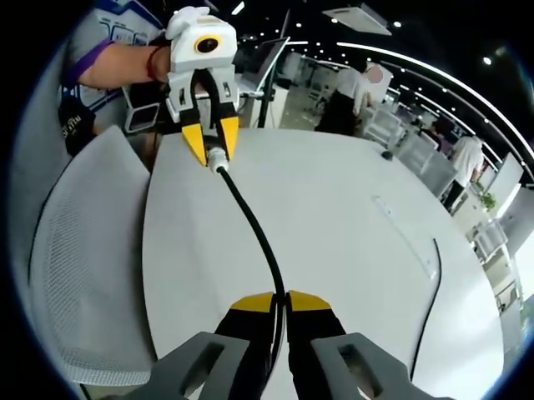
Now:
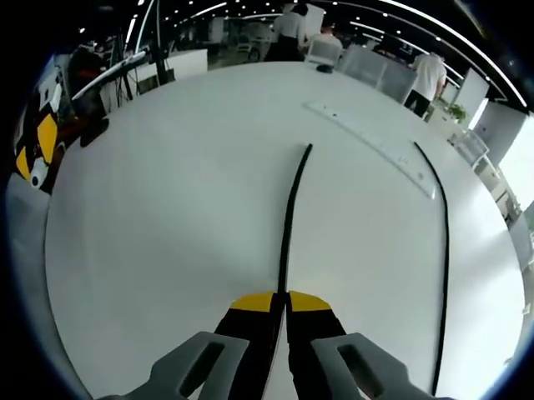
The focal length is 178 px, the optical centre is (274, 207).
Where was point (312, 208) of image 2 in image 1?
[370, 268]
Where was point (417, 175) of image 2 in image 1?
[426, 261]
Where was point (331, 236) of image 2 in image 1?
[375, 283]
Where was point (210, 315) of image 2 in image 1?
hidden
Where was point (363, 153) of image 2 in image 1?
[399, 242]
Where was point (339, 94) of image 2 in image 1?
[394, 188]
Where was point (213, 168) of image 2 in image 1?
[326, 231]
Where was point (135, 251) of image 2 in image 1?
[281, 264]
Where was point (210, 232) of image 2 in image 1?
[326, 267]
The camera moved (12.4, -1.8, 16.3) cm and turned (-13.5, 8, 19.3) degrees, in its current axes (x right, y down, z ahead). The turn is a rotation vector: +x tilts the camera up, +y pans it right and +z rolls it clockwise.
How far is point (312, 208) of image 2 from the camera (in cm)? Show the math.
Same point in image 1: (370, 268)
Lens distortion: too large to triangulate
Estimated depth ~ 17.4 cm
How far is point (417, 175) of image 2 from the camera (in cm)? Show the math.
Same point in image 1: (426, 261)
Lens distortion: too large to triangulate
Estimated depth ~ 23.8 cm
